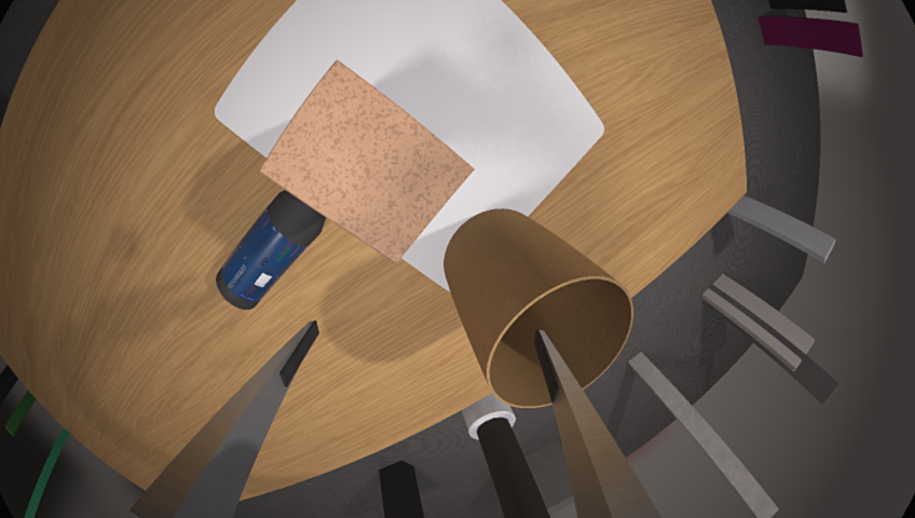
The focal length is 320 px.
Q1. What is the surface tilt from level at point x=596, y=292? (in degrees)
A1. 90

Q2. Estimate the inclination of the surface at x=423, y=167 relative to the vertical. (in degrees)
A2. 90

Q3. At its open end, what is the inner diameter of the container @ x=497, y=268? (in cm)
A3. 13

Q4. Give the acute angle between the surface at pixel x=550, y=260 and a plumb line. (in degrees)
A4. 0

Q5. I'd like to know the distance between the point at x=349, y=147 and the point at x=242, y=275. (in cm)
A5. 23

